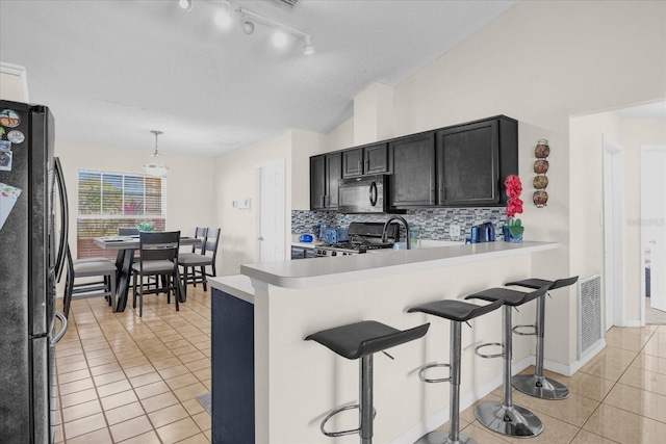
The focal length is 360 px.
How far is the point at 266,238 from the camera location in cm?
569

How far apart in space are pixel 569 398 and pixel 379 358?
1.57 m

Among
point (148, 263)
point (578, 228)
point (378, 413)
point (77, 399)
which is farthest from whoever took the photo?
point (148, 263)

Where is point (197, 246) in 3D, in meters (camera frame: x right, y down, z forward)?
(-2.36, 0.43, 6.26)

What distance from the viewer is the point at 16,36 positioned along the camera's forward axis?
8.82 ft

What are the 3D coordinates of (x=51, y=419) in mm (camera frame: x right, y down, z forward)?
(-1306, 917, 1670)

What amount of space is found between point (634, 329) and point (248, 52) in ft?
15.6

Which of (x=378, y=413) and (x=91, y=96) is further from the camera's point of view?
(x=91, y=96)

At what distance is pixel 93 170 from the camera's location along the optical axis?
5.64 metres

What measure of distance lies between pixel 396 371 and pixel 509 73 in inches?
107

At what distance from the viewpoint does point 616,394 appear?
246 centimetres

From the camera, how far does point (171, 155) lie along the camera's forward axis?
638 cm

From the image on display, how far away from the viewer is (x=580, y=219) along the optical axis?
2.93m

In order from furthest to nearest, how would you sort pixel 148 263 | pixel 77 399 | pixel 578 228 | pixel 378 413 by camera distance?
pixel 148 263
pixel 578 228
pixel 77 399
pixel 378 413

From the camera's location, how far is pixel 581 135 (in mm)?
2922

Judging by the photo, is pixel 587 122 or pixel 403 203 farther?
pixel 403 203

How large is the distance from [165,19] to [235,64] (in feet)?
2.52

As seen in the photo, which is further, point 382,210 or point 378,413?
point 382,210

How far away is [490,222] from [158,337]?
3.39m

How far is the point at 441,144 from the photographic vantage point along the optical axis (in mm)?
3301

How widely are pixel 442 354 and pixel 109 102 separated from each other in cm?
412

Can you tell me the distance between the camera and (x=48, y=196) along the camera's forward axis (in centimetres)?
159

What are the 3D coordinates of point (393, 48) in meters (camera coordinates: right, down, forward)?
(0.58, -1.65, 3.43)
